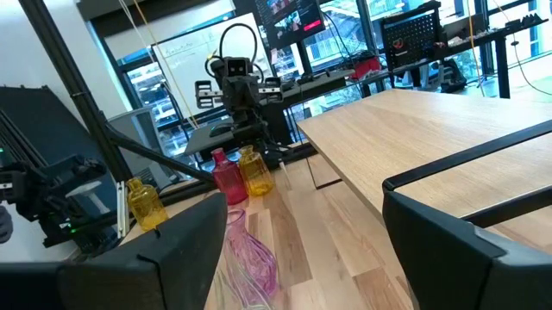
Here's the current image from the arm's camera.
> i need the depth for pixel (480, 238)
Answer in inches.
2.7
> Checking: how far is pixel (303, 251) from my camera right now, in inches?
16.0
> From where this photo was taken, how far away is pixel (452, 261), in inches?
2.8
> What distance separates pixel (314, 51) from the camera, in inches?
134.1
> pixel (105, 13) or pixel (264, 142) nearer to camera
pixel (264, 142)
